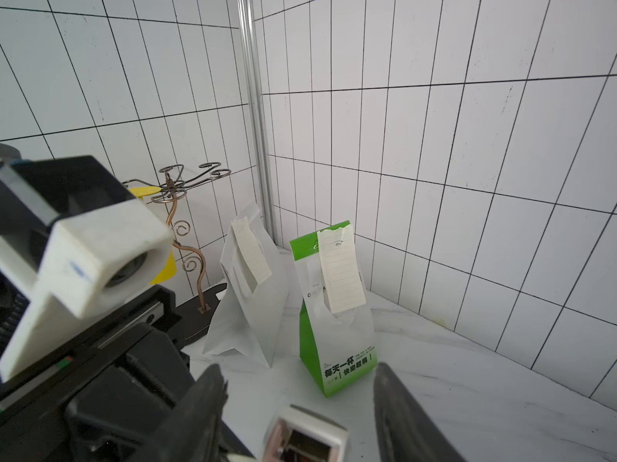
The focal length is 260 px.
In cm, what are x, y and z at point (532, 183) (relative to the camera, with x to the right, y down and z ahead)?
(34.6, -6.8, 41.5)

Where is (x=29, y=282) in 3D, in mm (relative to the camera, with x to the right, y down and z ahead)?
(-99, 17, 87)

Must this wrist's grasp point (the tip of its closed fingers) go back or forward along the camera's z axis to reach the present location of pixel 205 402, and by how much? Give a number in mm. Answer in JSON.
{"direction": "back", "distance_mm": 22}

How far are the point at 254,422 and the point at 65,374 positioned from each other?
0.409 m

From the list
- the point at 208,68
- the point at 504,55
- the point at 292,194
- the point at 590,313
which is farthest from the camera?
the point at 292,194

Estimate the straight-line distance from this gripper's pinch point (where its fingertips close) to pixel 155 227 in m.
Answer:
0.076

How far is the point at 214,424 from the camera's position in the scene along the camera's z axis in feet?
0.256

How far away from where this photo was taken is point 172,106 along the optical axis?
59.3cm

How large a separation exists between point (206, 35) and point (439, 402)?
87.2cm

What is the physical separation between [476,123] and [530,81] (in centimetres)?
7.6

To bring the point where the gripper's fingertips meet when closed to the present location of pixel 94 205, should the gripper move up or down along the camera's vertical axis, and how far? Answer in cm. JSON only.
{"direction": "up", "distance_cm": 5.9}

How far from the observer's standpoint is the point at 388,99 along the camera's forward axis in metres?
0.511

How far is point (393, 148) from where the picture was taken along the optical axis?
0.540 meters

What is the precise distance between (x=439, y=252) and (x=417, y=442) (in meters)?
0.551

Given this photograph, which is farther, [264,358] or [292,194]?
[292,194]

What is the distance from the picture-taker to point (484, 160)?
0.445 metres

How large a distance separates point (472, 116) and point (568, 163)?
14.1 centimetres

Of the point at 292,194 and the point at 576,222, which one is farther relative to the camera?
the point at 292,194

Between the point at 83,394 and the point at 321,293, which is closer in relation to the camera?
the point at 83,394

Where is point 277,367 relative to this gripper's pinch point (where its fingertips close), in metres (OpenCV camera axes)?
(-0.061, 0.207, 0.424)

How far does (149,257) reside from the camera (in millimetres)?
100

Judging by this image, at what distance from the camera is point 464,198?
0.486 meters

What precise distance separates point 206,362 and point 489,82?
69.2 cm

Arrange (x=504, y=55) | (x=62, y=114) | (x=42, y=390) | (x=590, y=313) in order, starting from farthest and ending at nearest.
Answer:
(x=62, y=114), (x=590, y=313), (x=504, y=55), (x=42, y=390)

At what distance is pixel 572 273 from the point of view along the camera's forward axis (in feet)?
1.385

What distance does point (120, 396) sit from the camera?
10.8 centimetres

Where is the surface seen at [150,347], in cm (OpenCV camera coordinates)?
(-8.1, 5.6, 13.0)
